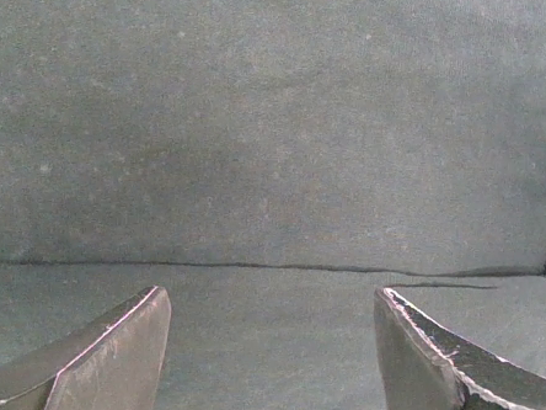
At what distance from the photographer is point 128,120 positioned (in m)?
0.170

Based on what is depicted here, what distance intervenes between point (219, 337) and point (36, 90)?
120 mm

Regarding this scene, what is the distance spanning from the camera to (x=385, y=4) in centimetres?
20.3

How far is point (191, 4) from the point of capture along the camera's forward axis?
6.66 inches

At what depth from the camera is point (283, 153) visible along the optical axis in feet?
0.657

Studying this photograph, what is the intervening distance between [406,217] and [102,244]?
0.145 m

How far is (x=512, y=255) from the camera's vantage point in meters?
0.289

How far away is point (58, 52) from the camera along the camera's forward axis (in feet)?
0.511

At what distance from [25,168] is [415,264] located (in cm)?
18.7

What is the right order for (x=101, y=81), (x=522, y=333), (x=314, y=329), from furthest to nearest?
1. (x=522, y=333)
2. (x=314, y=329)
3. (x=101, y=81)

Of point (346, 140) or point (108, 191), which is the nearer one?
point (108, 191)

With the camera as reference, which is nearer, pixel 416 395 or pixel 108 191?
pixel 416 395

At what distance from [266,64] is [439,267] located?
15.1 centimetres

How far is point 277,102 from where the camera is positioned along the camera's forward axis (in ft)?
0.634

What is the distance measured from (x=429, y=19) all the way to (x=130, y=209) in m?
0.154

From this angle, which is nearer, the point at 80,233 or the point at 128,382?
the point at 128,382

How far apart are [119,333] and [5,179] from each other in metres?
0.083

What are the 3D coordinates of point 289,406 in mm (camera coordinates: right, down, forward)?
(9, 103, 241)

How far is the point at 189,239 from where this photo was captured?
0.192 metres

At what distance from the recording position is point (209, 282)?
0.200 m

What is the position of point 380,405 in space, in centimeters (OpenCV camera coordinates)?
(6.3, 11.7, 27.4)

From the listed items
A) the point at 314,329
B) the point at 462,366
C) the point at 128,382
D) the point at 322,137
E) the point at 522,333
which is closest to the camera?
the point at 462,366

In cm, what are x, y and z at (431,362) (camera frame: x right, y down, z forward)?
(3.0, 2.9, 8.7)
